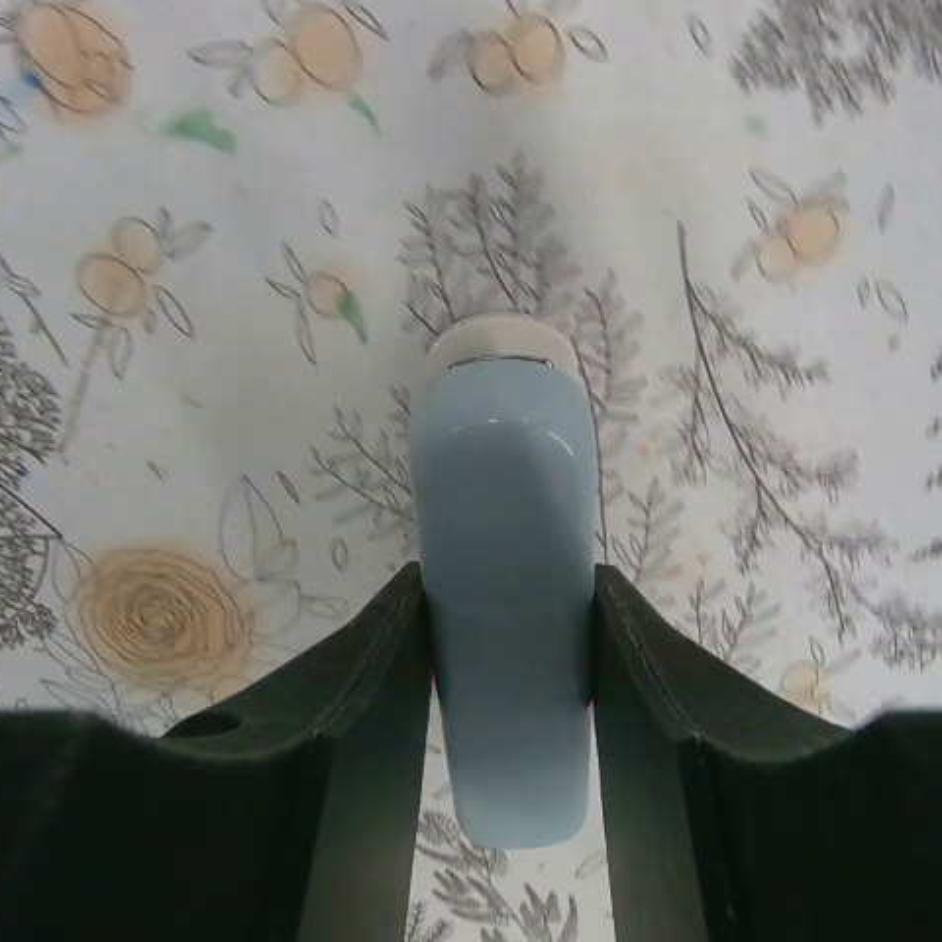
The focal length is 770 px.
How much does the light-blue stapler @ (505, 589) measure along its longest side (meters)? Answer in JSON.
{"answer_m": 0.101}

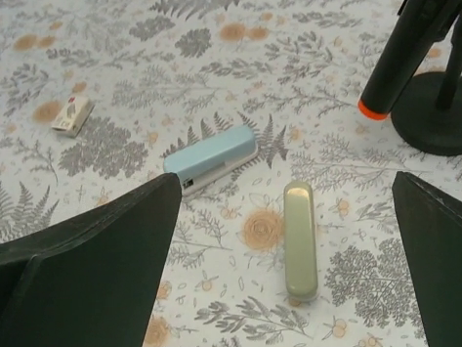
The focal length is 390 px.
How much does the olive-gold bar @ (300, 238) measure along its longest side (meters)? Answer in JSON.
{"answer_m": 0.109}

